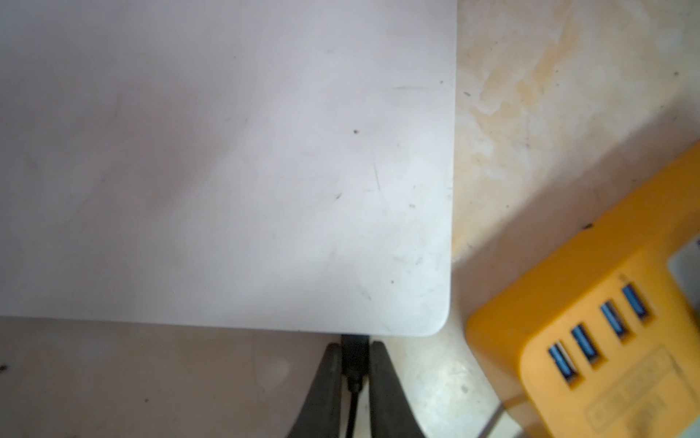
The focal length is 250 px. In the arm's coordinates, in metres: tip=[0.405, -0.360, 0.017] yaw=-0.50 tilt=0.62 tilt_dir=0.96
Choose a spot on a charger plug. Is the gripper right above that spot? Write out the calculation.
Charger plug: pixel (354, 350)
Where the gripper would land: (353, 355)
Error right in the picture ≈ 0.000 m
Error up in the picture ≈ 0.004 m
Picture right, in the arm's axes = (cos(yaw), sin(yaw)) = (cos(-0.50), sin(-0.50)) = (0.878, -0.479)
Picture up, in the arm's axes = (-sin(yaw), cos(yaw)) = (0.479, 0.878)
Move = error right × picture right + error up × picture up = 0.000 × (0.878, -0.479) + 0.004 × (0.479, 0.878) = (0.002, 0.004) m
Goal = tip + move = (0.405, -0.360) + (0.002, 0.004) = (0.407, -0.356) m
Distance to move = √(0.002² + 0.004²) = 0.004 m
Lined up (within 0.02 m)? 0.004 < 0.02, so yes
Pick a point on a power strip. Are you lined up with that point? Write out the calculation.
Power strip: pixel (590, 322)
Where the gripper would land: (353, 355)
Error right in the picture ≈ 0.073 m
Error up in the picture ≈ 0.016 m
Picture right, in the arm's axes = (cos(yaw), sin(yaw)) = (cos(-0.50), sin(-0.50)) = (0.878, -0.479)
Picture up, in the arm's axes = (-sin(yaw), cos(yaw)) = (0.479, 0.878)
Move = error right × picture right + error up × picture up = 0.073 × (0.878, -0.479) + 0.016 × (0.479, 0.878) = (0.072, -0.021) m
Goal = tip + move = (0.405, -0.360) + (0.072, -0.021) = (0.477, -0.381) m
Distance to move = √(0.072² + (-0.021)²) = 0.075 m
Lined up (within 0.02 m)? 0.075 ≥ 0.02, so no
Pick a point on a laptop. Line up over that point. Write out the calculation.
Laptop: pixel (226, 160)
Where the gripper would land: (353, 355)
Error right in the picture ≈ -0.046 m
Error up in the picture ≈ 0.068 m
Picture right, in the arm's axes = (cos(yaw), sin(yaw)) = (cos(-0.50), sin(-0.50)) = (0.878, -0.479)
Picture up, in the arm's axes = (-sin(yaw), cos(yaw)) = (0.479, 0.878)
Move = error right × picture right + error up × picture up = -0.046 × (0.878, -0.479) + 0.068 × (0.479, 0.878) = (-0.008, 0.082) m
Goal = tip + move = (0.405, -0.360) + (-0.008, 0.082) = (0.397, -0.278) m
Distance to move = √((-0.008)² + 0.082²) = 0.082 m
Lined up already (within 0.02 m)? 0.082 ≥ 0.02, so no
